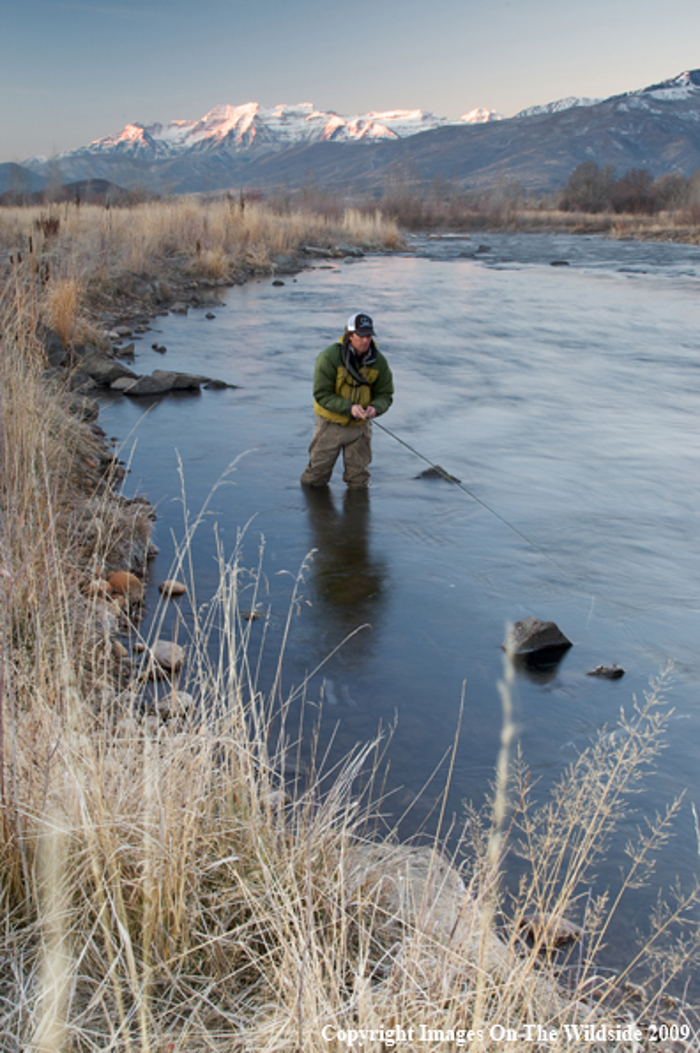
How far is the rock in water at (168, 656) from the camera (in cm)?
383.0
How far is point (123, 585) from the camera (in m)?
4.531
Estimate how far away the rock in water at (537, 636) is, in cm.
422.7
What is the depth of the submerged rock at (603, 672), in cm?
408.2
